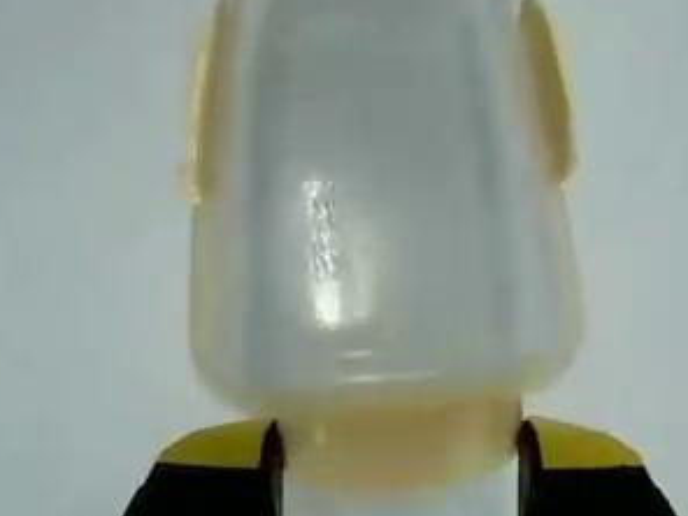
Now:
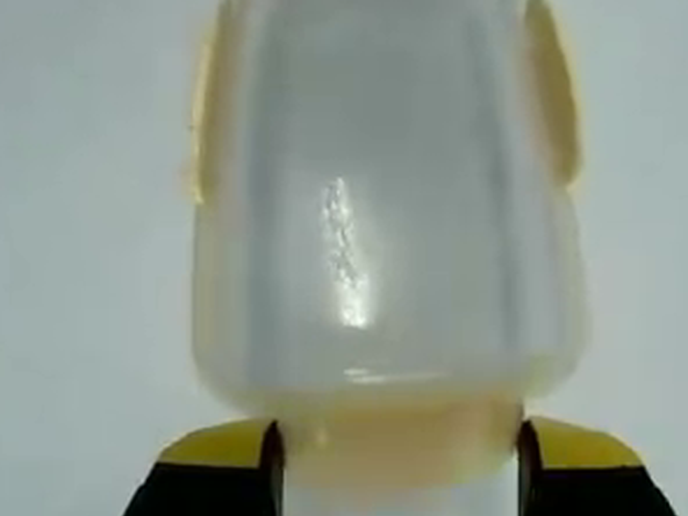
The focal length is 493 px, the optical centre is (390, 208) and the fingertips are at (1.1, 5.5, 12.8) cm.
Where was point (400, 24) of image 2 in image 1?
[387, 22]
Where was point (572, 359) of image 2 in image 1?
[568, 356]
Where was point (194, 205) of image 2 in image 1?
[191, 205]
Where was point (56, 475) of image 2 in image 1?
[57, 473]
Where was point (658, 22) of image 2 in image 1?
[650, 16]
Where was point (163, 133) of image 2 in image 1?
[161, 133]
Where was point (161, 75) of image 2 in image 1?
[159, 75]
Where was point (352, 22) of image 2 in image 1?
[339, 21]
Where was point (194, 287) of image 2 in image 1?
[191, 279]
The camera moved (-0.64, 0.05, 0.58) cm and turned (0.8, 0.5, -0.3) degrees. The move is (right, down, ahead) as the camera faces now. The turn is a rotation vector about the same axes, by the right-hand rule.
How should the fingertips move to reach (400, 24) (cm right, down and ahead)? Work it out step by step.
Match in image 1: (387, 22)
Lens distortion: too large to triangulate
Depth ≈ 16.3 cm
Right of the camera ≈ 0.4 cm
Down from the camera ≈ -6.4 cm
Offset = (right, down, depth) - fingertips = (0.4, -6.4, 16.3) - (1.1, 5.5, 12.8) = (-0.7, -11.9, 3.5) cm
Between the fingers? no
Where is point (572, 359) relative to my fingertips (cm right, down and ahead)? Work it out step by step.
Match in image 1: (568, 356)
Lens distortion: too large to triangulate
Depth ≈ 19.1 cm
Right of the camera ≈ 7.7 cm
Down from the camera ≈ 6.4 cm
Offset = (right, down, depth) - fingertips = (7.7, 6.4, 19.1) - (1.1, 5.5, 12.8) = (6.6, 0.9, 6.3) cm
Between the fingers? no
